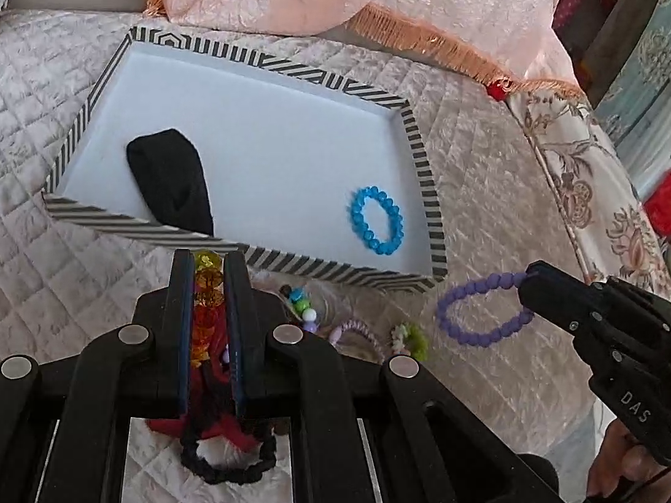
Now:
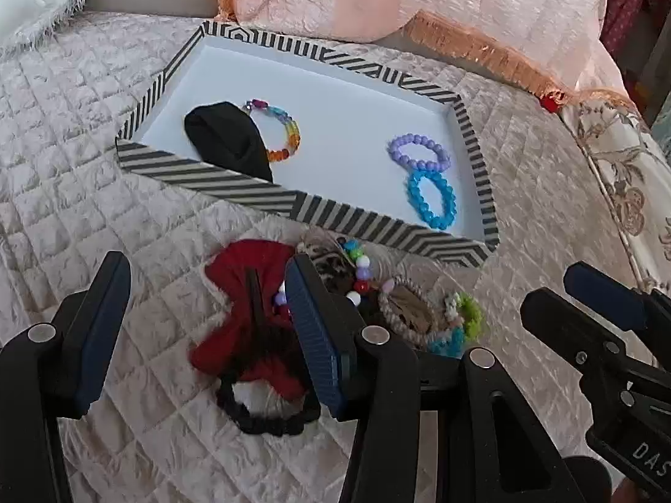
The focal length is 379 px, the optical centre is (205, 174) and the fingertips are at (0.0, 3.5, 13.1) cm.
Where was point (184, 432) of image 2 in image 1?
[152, 486]
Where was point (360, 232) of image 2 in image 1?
[305, 272]
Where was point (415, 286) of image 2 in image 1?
[362, 326]
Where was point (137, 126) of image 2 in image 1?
[64, 167]
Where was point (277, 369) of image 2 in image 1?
[231, 425]
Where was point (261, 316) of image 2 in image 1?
[211, 377]
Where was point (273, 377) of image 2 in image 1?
[228, 432]
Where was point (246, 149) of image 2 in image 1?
[186, 197]
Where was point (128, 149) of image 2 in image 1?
[58, 203]
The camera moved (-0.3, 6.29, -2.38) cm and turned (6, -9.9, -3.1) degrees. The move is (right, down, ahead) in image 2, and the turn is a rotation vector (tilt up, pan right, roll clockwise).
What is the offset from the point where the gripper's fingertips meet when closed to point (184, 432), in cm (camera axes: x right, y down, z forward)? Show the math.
Same point in image 1: (152, 486)
Lens distortion: too large to triangulate
Depth ≈ 18.4 cm
Right of the camera ≈ -1.2 cm
Down from the camera ≈ 15.1 cm
Offset = (right, down, depth) - fingertips = (-1.2, 15.1, 18.4) - (0.0, 3.5, 13.1) = (-1.2, 11.6, 5.3) cm
Would closing now pinch that exact spot? no
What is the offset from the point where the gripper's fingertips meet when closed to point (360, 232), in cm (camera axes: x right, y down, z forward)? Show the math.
Same point in image 1: (305, 272)
Lens distortion: small
With the camera's turn undone = (305, 272) rotated by (-6, 9.9, 3.1) degrees = (377, 331)
Parallax in y = 331 - 232 = 99 px
Pixels from centre = 331 - 174 = 157 px
Depth = (focal length · move down - pixels from centre · move ahead) / parallax = (379 · 6.29 - 157 · (-2.38)) / 99 = (2383.91 - (-373.66)) / 99 = 2757.57 / 99 = 27.9 cm
Right of the camera ≈ 12.2 cm
Down from the camera ≈ 4.6 cm
Offset = (right, down, depth) - fingertips = (12.2, 4.6, 27.9) - (0.0, 3.5, 13.1) = (12.2, 1.1, 14.8) cm
Would closing now pinch that exact spot? no
